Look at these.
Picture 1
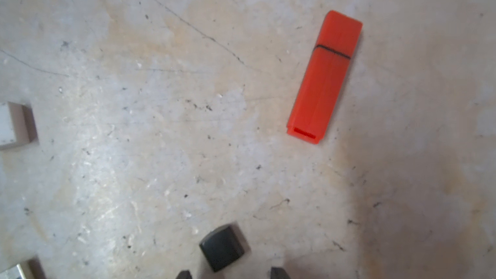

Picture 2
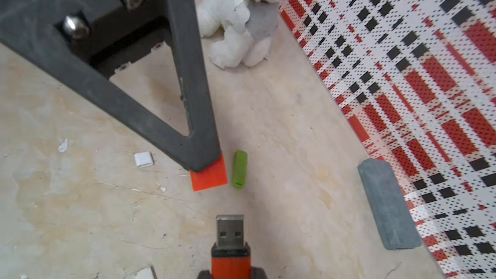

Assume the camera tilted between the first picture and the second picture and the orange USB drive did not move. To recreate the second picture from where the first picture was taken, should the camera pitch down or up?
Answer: up
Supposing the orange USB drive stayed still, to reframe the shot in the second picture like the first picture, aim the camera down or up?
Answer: down
